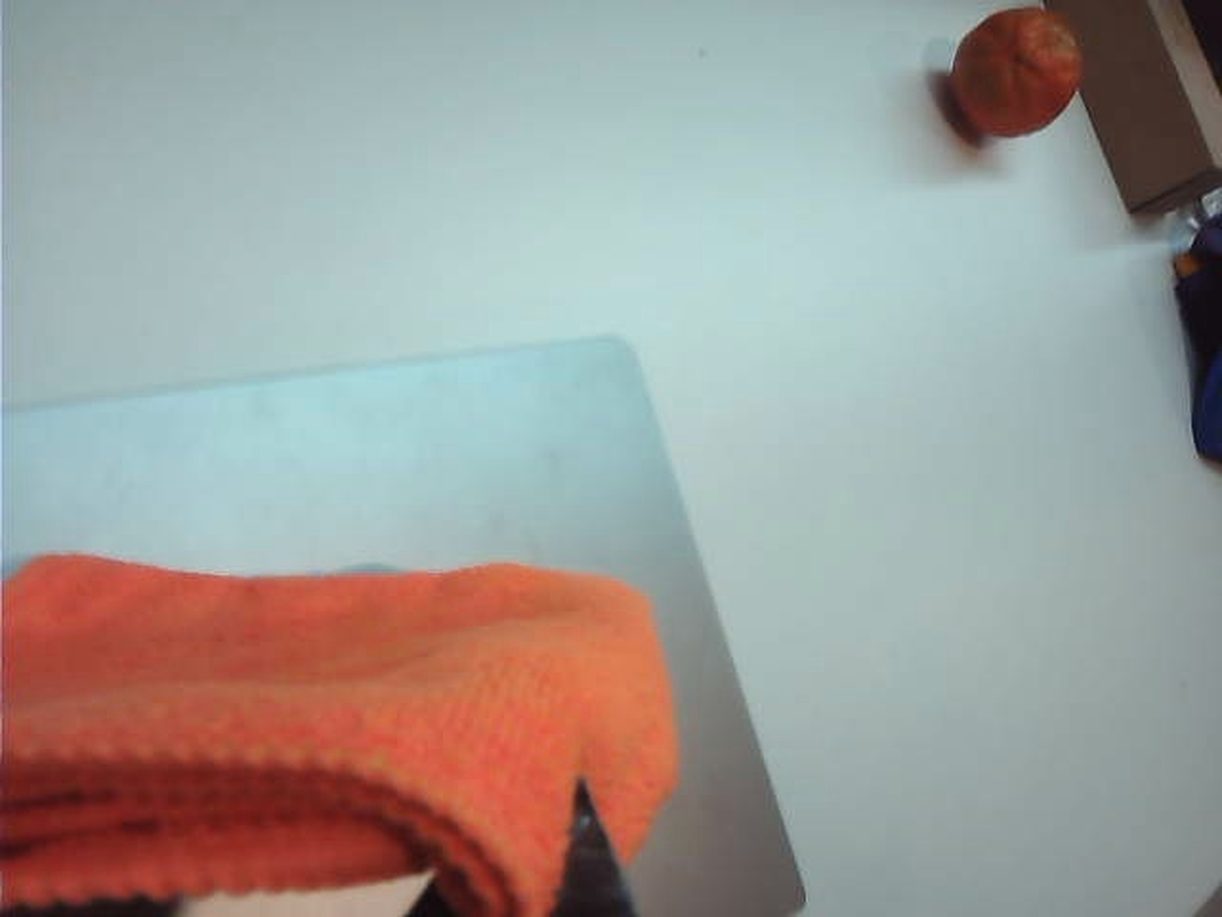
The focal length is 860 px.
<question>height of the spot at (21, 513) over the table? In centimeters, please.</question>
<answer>2.1</answer>
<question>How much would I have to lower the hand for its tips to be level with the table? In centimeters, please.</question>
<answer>20.4</answer>
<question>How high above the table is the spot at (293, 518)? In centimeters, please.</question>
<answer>2.1</answer>
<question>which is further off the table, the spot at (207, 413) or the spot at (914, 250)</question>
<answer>spot at (207, 413)</answer>
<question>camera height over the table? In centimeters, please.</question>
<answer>29.6</answer>
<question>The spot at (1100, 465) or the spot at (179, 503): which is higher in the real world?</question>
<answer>spot at (179, 503)</answer>
